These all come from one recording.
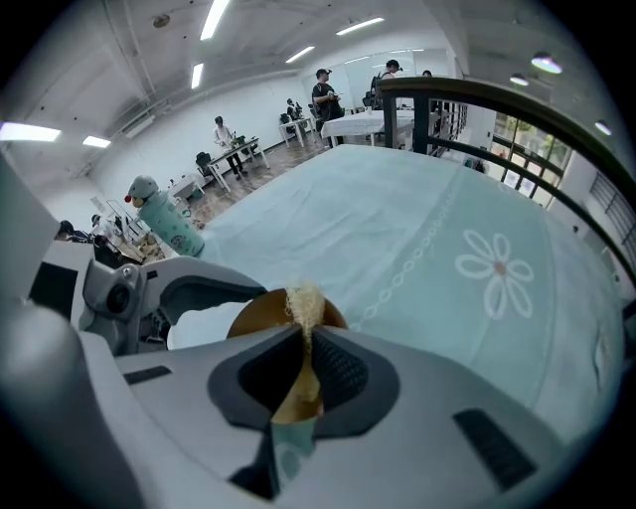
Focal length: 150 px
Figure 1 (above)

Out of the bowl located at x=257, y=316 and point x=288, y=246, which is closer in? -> The bowl located at x=257, y=316 is nearer.
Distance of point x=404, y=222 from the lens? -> Somewhere near 229 millimeters.
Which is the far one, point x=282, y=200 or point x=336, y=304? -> It's point x=282, y=200.
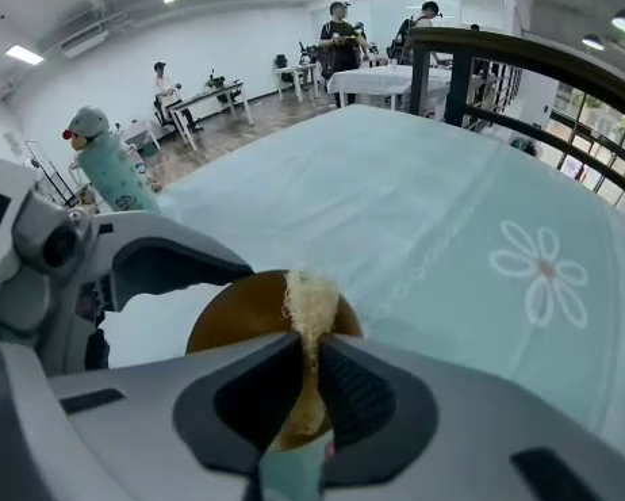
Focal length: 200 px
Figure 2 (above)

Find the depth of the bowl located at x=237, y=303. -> Around 161 millimeters.
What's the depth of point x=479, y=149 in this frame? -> Estimated at 335 millimeters.
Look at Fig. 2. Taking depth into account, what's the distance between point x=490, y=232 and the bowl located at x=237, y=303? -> They're about 300 millimeters apart.
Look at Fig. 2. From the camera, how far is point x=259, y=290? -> Estimated at 162 millimeters.
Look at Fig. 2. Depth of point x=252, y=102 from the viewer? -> About 4402 millimeters from the camera.
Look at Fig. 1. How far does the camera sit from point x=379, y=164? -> 384 millimeters from the camera.
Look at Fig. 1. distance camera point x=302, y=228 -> I'd estimate 289 millimeters.
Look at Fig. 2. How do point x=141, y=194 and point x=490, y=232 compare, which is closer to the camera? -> Point x=490, y=232 is nearer the lens.
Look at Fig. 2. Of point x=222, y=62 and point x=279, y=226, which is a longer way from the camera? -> It's point x=222, y=62.
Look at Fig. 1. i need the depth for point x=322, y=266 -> It's about 221 millimeters away.
